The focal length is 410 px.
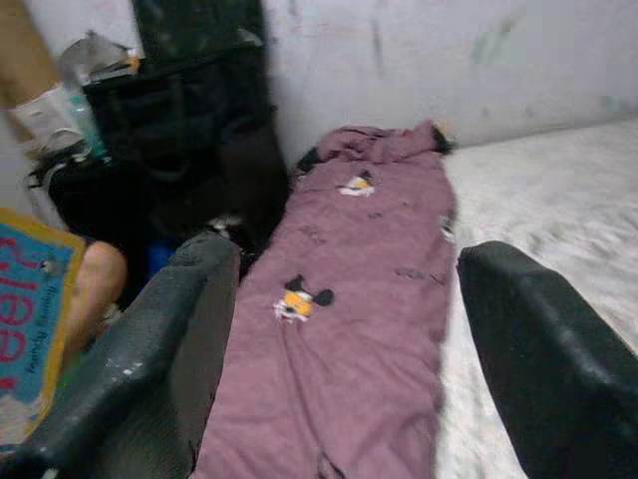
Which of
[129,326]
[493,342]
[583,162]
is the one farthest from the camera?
[583,162]

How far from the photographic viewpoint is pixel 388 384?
0.514m

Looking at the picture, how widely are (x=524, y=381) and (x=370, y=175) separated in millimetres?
1071

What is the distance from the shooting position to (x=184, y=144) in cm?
105.2

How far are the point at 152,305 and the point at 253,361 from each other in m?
0.604

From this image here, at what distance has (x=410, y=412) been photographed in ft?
1.526

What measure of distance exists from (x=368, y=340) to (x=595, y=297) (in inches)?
13.08

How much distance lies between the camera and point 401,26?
1163mm

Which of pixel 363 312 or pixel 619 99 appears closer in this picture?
pixel 363 312

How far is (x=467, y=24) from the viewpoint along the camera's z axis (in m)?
1.114

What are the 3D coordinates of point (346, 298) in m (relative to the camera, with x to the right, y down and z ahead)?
(0.050, 0.109, 0.703)

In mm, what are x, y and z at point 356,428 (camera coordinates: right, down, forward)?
(46, 223, 470)

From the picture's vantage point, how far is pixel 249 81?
107.4 cm

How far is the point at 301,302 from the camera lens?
74.0cm

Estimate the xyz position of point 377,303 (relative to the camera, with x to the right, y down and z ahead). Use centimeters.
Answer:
(9.9, 11.2, 66.6)

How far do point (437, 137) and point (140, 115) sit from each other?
0.820 metres

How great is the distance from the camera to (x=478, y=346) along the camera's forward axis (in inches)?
3.76

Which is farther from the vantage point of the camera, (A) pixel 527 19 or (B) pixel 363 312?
(A) pixel 527 19

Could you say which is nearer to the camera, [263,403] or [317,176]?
[263,403]

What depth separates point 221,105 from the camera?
101.4 cm

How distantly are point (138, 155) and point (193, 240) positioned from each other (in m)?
1.145

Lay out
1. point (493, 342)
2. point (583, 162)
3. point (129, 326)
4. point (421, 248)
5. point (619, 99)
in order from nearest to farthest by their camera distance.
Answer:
point (129, 326) < point (493, 342) < point (421, 248) < point (583, 162) < point (619, 99)

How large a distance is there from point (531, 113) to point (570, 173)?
1.104 ft
